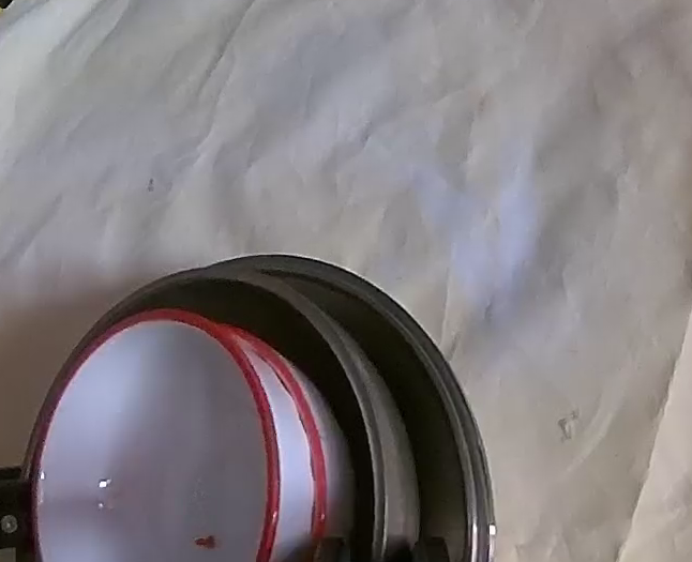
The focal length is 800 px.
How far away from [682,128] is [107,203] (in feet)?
0.760

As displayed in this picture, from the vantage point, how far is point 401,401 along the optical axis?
0.164m

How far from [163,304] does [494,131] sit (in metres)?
0.119

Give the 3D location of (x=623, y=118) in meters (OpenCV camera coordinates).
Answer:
(0.081, -0.049, 0.220)

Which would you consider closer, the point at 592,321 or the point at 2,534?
the point at 2,534

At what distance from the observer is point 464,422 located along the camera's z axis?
0.528 ft

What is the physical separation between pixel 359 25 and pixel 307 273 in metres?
0.143

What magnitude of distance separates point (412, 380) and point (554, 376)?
0.057 m

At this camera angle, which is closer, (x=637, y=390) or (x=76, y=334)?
(x=637, y=390)

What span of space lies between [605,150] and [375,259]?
0.079m

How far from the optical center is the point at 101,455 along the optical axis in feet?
0.603

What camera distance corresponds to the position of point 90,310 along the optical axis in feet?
1.015

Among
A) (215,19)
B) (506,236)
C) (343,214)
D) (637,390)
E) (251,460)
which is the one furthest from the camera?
(215,19)

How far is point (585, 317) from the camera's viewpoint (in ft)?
0.674

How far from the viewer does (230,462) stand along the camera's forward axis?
17.1 centimetres

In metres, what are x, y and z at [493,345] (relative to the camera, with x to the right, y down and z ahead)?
(0.041, 0.018, 0.217)

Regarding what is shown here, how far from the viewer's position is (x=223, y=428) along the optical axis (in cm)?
17.2

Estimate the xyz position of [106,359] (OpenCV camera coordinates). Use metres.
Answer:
(-0.057, 0.018, 0.181)

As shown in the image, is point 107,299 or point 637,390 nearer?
point 637,390

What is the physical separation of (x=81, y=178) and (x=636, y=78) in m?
0.241

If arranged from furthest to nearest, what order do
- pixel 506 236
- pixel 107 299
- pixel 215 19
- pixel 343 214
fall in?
pixel 215 19 > pixel 107 299 > pixel 343 214 > pixel 506 236

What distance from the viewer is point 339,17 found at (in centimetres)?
29.9

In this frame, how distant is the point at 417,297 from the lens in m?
0.237
